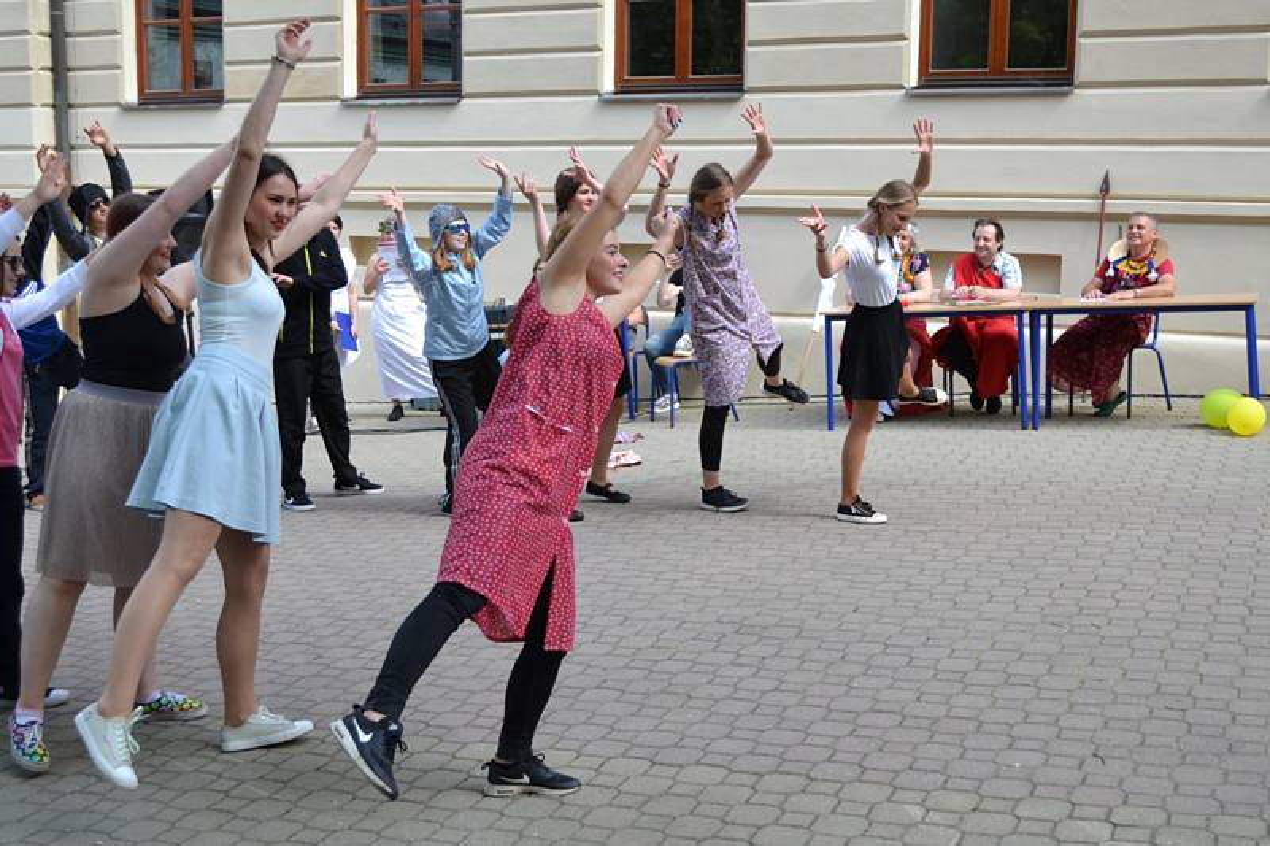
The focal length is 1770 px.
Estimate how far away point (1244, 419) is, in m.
11.281
